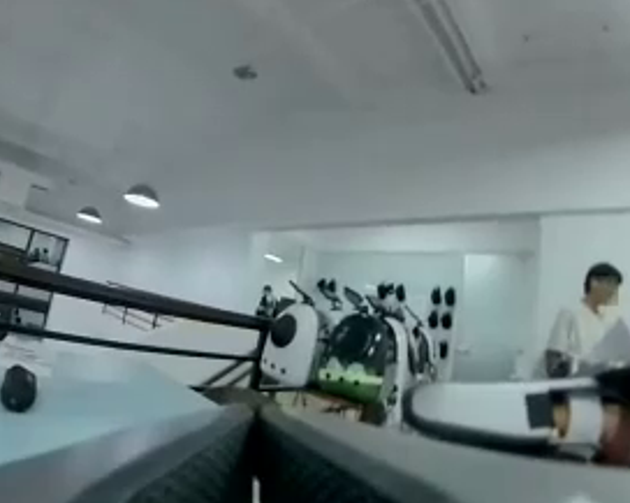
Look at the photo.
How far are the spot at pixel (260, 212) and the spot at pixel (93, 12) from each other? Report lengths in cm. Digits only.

325.4

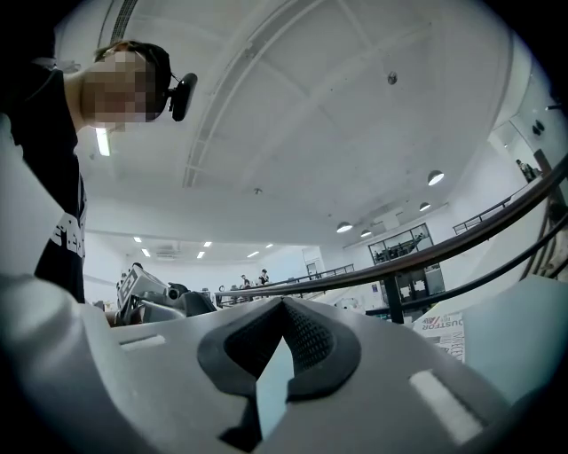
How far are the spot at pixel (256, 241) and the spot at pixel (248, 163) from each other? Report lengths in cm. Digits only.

216.9

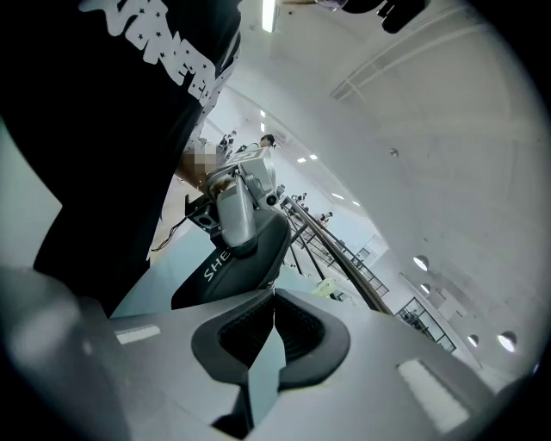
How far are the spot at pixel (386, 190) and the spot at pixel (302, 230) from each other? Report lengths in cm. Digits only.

323.8

